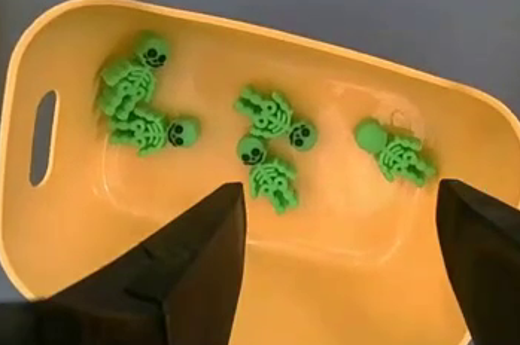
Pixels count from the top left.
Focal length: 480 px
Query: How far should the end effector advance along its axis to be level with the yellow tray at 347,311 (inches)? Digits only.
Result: 2.0
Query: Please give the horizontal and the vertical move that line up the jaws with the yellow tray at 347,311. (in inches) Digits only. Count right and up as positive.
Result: [+0.4, -2.9]
